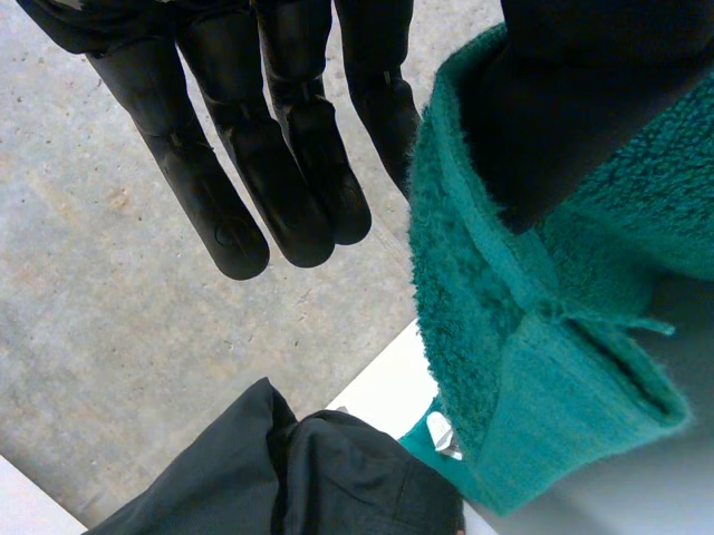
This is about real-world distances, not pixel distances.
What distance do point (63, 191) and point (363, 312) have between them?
43.9 centimetres

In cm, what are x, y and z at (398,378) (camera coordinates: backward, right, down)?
(-54.0, 5.0, 13.2)

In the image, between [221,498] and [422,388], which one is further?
[422,388]

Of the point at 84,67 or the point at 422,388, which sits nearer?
the point at 422,388

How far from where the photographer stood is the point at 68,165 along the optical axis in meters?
0.571

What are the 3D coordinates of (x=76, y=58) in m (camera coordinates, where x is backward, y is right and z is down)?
(-0.572, -0.371, -0.281)

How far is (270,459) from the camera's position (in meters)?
0.289

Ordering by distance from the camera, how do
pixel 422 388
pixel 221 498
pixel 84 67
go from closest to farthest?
pixel 221 498 → pixel 422 388 → pixel 84 67

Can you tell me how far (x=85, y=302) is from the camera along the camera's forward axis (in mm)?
576

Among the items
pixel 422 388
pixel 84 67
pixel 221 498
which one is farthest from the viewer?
pixel 84 67

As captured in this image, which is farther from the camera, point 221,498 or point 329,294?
point 329,294

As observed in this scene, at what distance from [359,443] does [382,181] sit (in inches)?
17.67

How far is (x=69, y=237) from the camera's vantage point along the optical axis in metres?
0.572

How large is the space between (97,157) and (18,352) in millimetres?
273

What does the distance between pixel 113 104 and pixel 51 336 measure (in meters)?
0.318

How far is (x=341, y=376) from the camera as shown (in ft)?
2.156

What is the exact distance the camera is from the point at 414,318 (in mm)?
684

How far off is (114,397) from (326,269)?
1.105 feet

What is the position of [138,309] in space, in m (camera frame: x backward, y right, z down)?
(-0.592, -0.298, 0.052)

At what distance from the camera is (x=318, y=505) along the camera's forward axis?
0.283 metres

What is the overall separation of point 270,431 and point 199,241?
0.373m

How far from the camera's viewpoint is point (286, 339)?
638mm

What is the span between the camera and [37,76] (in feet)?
1.842
